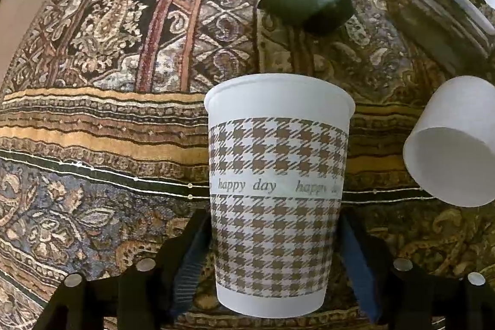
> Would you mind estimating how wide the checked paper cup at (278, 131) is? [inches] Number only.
2.1
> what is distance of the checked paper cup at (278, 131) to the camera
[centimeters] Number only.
9.5
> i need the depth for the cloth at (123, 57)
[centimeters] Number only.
17.5
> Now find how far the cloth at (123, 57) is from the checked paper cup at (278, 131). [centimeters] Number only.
15.8
